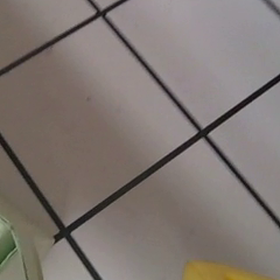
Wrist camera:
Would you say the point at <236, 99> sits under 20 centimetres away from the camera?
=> No
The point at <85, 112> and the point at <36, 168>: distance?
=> 4.5 centimetres
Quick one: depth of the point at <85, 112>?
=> 27.3 centimetres
